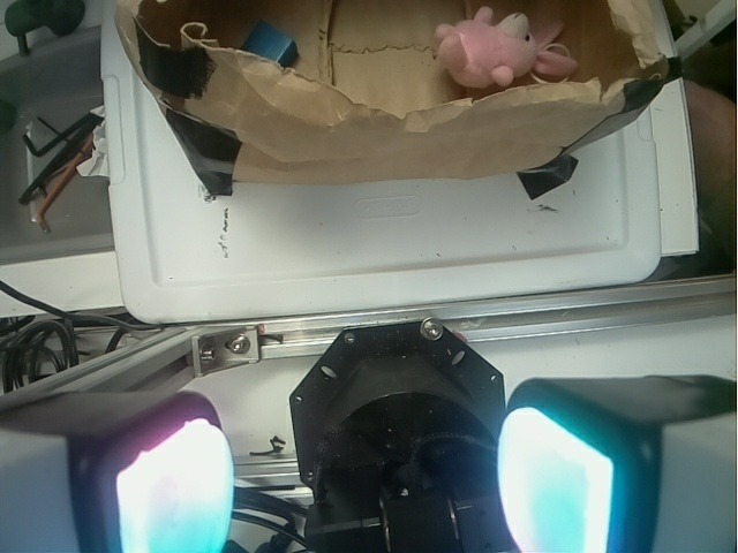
the depth at the spot at <600, 318>, in centimeters? Just the number.
Answer: 27.4
camera to the spot at <374, 308> distance pls
(Unit: centimeters) Just the number.
Answer: 28.4
How far is the spot at <82, 341> away from the spot at <600, 318>, in centimeters? Just the number.
Answer: 40.5
So how far is the spot at <157, 122> from the spot at <374, 308>, in centimeters? Just the number.
Answer: 22.8
